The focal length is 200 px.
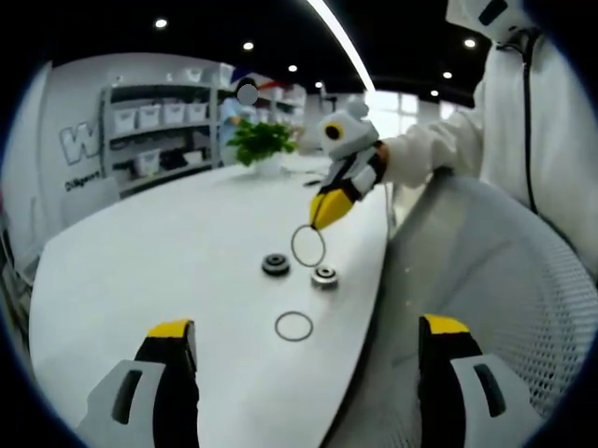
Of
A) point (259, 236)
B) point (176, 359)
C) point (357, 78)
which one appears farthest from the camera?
point (357, 78)

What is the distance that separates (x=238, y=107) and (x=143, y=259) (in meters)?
1.732

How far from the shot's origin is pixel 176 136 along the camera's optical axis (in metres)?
2.174

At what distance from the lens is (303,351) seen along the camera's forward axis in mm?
182

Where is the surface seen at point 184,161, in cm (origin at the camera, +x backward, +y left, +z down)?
(-217.1, 156.4, -89.5)

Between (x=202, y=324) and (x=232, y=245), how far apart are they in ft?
0.645

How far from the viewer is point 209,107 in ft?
6.635

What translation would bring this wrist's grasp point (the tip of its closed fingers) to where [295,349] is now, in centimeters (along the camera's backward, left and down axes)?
(-6.9, 1.2, 7.0)

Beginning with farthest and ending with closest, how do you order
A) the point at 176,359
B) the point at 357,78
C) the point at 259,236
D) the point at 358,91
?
the point at 358,91 → the point at 357,78 → the point at 259,236 → the point at 176,359

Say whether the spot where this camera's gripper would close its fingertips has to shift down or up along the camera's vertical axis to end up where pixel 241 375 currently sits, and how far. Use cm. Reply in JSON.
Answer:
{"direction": "down", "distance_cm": 8.6}

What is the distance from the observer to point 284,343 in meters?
0.191

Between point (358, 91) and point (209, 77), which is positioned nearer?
point (209, 77)

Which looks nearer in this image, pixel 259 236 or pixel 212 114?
pixel 259 236

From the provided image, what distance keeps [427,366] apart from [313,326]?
6.63 inches

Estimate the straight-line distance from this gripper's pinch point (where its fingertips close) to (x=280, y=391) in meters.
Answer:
0.098

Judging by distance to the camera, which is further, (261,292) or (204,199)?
(204,199)

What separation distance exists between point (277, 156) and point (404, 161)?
765 mm

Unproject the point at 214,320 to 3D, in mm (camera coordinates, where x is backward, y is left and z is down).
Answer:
(-211, 111, 114)

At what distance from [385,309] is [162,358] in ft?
0.918

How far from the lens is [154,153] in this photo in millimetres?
1697

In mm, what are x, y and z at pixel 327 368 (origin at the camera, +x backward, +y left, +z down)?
(-163, -24, 140)

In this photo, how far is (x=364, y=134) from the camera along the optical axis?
23.1 centimetres

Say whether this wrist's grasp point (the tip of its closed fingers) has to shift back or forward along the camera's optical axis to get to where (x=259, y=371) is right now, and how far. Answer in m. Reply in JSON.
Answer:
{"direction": "forward", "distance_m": 0.042}

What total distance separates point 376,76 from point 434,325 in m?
5.020

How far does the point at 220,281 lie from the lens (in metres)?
0.279

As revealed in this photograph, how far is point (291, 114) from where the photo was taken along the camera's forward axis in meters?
3.957

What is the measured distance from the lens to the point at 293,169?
3.837ft
